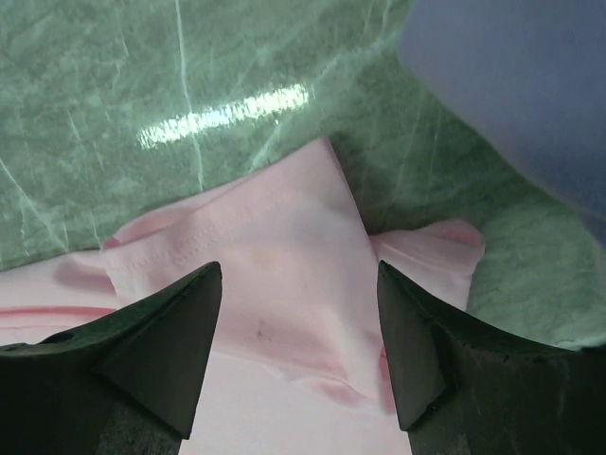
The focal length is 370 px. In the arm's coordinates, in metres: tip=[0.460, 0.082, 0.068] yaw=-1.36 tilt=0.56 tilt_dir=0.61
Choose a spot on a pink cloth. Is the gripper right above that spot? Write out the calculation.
Pink cloth: at (282, 227)
Going straight down, the gripper lands at: (318, 237)
Gap right in the picture ≈ -0.020 m
Gap up in the picture ≈ 0.000 m
Picture right, in the arm's axes = (cos(yaw), sin(yaw)) = (cos(-1.36), sin(-1.36)) = (0.209, -0.978)
Picture up, in the arm's axes = (-sin(yaw), cos(yaw)) = (0.978, 0.209)
Move = gap right × picture right + gap up × picture up = -0.020 × (0.209, -0.978) + 0.000 × (0.978, 0.209) = (-0.004, 0.020) m
Goal = tip + move = (0.460, 0.082) + (-0.004, 0.020) = (0.456, 0.102) m
Length of the move = √((-0.004)² + 0.020²) = 0.02040 m
Lined up (within 0.02 m)? 0.02040 ≥ 0.02, so no
